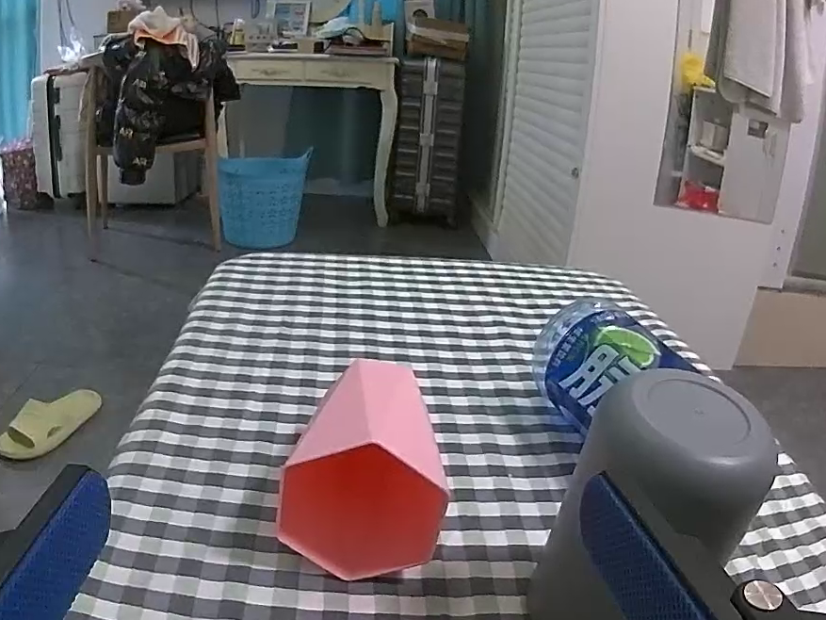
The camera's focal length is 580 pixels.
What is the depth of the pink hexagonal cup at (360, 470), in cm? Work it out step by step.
Real size ≈ 6.0 cm
Endpoints: (285, 464), (447, 477)
Size in pixels = √((447 − 285)² + (477 − 464)²) = 163 px
Depth = focal length × real size / size in pixels = 580 × 6.0 / 163 = 21.3 cm
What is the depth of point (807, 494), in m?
0.250
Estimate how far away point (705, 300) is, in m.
1.329
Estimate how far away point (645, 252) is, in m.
1.284
